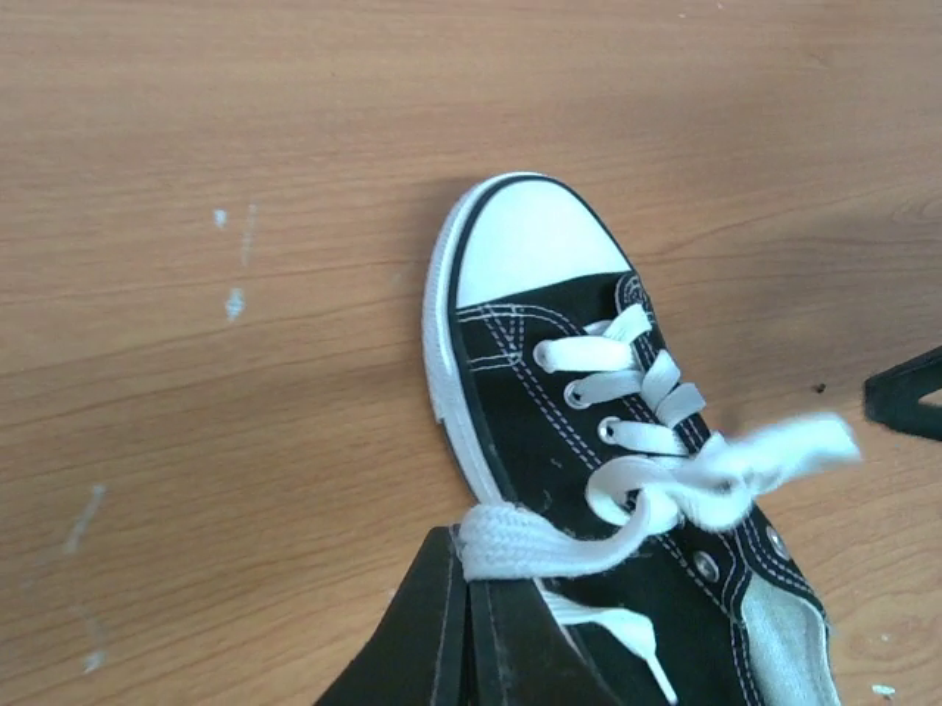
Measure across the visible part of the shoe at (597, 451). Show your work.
Physical size ≈ 16.3 cm
Endpoints: (424, 303), (826, 646)
Size in pixels = √((826 - 424)² + (646 - 303)²) = 528 px
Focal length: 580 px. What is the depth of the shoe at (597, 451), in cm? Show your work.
Depth = focal length × physical size / size in pixels = 580 × 16.3 / 528 = 17.9 cm
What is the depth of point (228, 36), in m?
0.262
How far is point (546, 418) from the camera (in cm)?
19.2
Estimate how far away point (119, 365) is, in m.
0.197
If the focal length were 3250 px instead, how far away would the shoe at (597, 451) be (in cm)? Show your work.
Depth = focal length × physical size / size in pixels = 3250 × 16.3 / 528 = 100.3 cm
